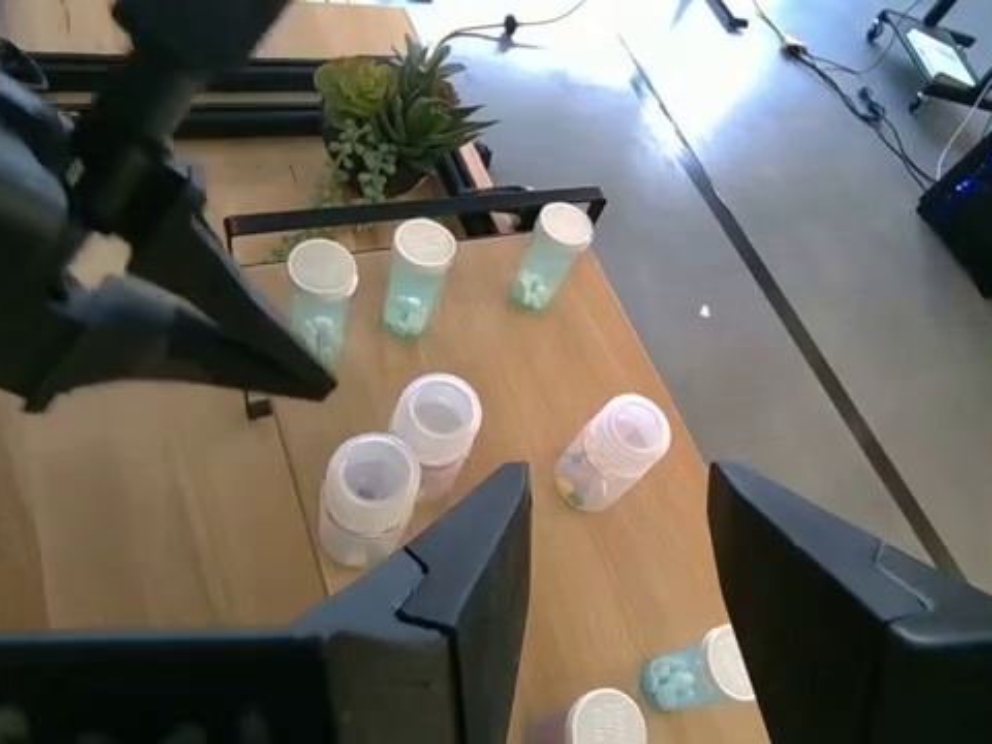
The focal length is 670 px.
Where does the light blue bottle at <422, 238> lie vertically with respect to the gripper's line of approach, according to the wrist camera? (in inches)
0.3 in up

I need to center on the plastic cup at <321, 265>. Shift left or right?
left

The white cap at <602, 714> within 8 in of the fingers' ends? Write 1 for yes and 0 for no.
1

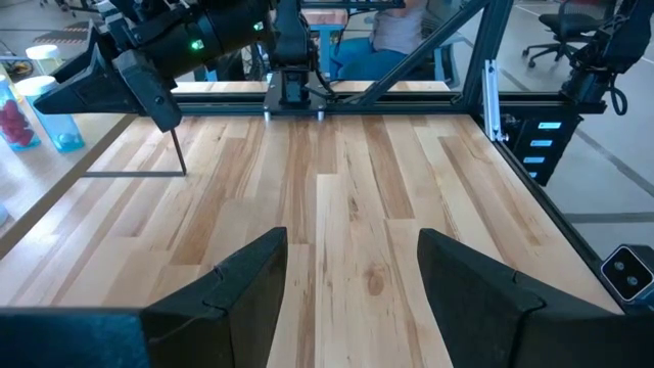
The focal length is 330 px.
Where does the bottle at <59, 126> lie vertically with respect to the gripper's line of approach, according to the wrist camera? (in inches)
0.3 in up

I need to center on the bottle at <59, 126>. Shift left or right?
left

